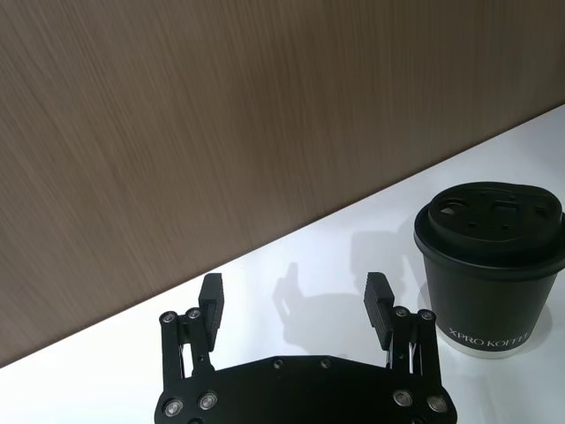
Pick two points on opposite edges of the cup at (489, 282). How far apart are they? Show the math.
True size ~ 11.9 cm
Opposite edges: (489, 182), (489, 357)
Size in the image = 357 - 182 = 175 px
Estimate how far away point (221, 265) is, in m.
0.41
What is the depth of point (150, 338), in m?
0.32
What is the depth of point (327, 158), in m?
0.42
